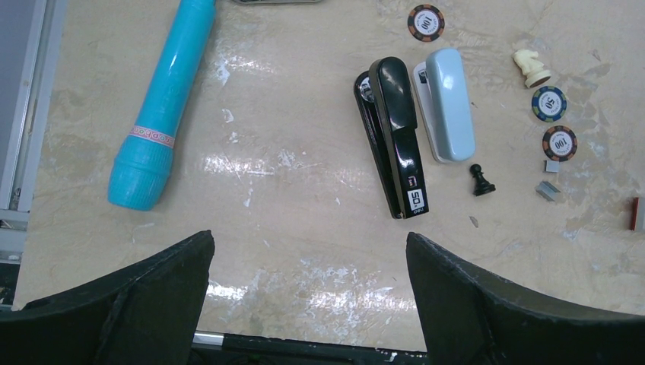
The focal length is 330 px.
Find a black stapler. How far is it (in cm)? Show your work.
Pixel: (382, 87)
Endpoints: (376, 61), (409, 216)
Span in pixels = sqrt((409 - 376)**2 + (216 - 61)**2) = 158 px
Physical span ~ 14.1 cm
Distance = focal length * physical span / span in pixels = 330 * 14.1 / 158 = 29.4 cm
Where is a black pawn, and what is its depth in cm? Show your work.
Pixel: (484, 188)
Endpoints: (481, 167), (485, 194)
Span in pixels = sqrt((485 - 481)**2 + (194 - 167)**2) = 27 px
Physical span ~ 2.9 cm
Distance = focal length * physical span / span in pixels = 330 * 2.9 / 27 = 35.4 cm
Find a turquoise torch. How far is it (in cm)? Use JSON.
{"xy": [140, 175], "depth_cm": 27.3}
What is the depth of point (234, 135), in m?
0.323
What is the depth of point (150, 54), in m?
0.317
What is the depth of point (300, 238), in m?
0.327
